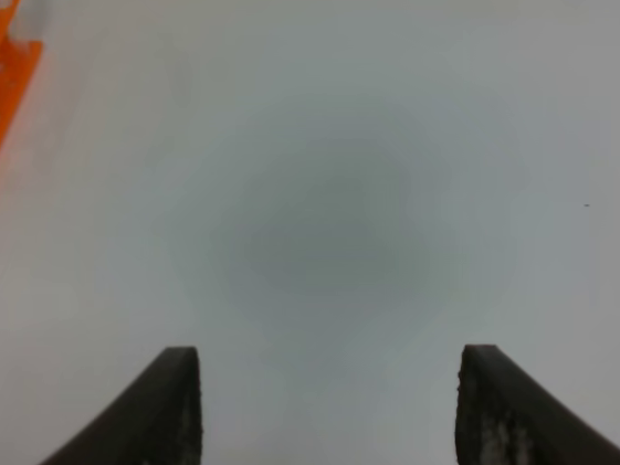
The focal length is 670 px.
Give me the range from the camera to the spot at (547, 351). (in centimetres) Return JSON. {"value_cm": 37.5}
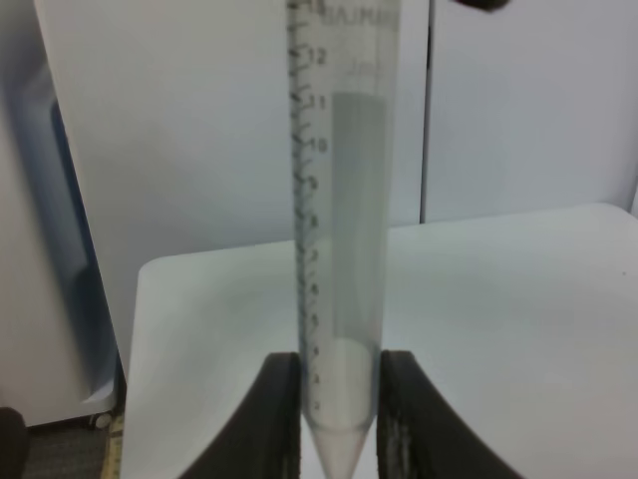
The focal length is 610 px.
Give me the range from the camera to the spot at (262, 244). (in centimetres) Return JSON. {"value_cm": 67.5}
